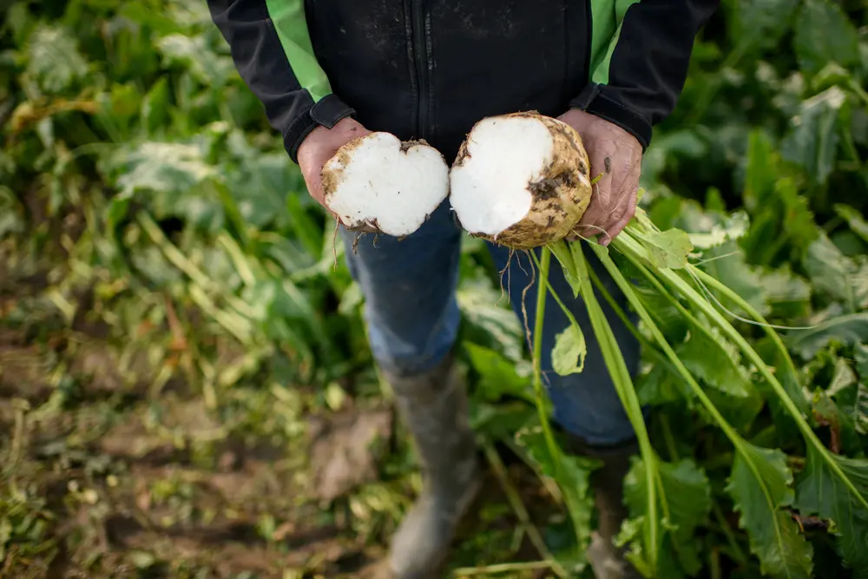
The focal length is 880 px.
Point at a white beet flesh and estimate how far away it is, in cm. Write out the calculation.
Position in the image: (521, 180)
Endpoints: (450, 198), (588, 163)
Size in the image = √((588 − 450)² + (198 − 163)²) = 142 px
True size ≈ 14.9 cm
Distance from the camera = focal length × true size ÷ size in the image = 880 × 14.9 ÷ 142 = 92.3 cm
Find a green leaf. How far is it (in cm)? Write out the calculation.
Position in the image: (569, 482)
Endpoints: (531, 426), (590, 536)
Size in the image = √((590 − 531)² + (536 − 426)²) = 125 px
True size ≈ 17.6 cm
Distance from the camera = focal length × true size ÷ size in the image = 880 × 17.6 ÷ 125 = 123.9 cm
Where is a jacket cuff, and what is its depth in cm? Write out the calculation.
Position in the image: (613, 112)
Endpoints: (581, 92), (650, 135)
Size in the image = √((650 − 581)² + (135 − 92)²) = 81 px
True size ≈ 8.8 cm
Distance from the camera = focal length × true size ÷ size in the image = 880 × 8.8 ÷ 81 = 95.6 cm
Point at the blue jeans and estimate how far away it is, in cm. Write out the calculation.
Position in the image: (435, 319)
Endpoints: (346, 251), (633, 430)
Size in the image = √((633 − 346)² + (430 − 251)²) = 338 px
True size ≈ 44.9 cm
Distance from the camera = focal length × true size ÷ size in the image = 880 × 44.9 ÷ 338 = 116.9 cm
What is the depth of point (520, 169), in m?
0.918
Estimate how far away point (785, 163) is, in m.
1.652
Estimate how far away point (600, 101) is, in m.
0.948
